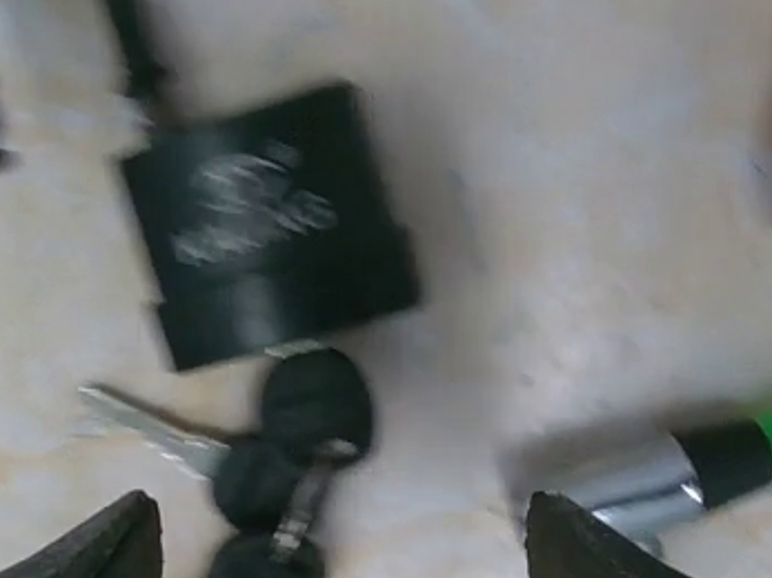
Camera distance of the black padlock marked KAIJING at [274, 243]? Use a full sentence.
The black padlock marked KAIJING at [274, 243] sits 17.3 cm from the camera.
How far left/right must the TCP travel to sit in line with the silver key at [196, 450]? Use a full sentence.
The horizontal offset in the image from the tool tip to the silver key at [196, 450] is 3.8 cm to the left.
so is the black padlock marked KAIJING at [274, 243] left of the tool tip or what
Yep.
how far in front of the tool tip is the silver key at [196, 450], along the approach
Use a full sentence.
For the fingertips to be even with the silver key at [196, 450], the arm must advance 4.4 cm.
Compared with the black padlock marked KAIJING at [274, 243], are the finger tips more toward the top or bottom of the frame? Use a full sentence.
The finger tips are closer to the bottom edge than the black padlock marked KAIJING at [274, 243].
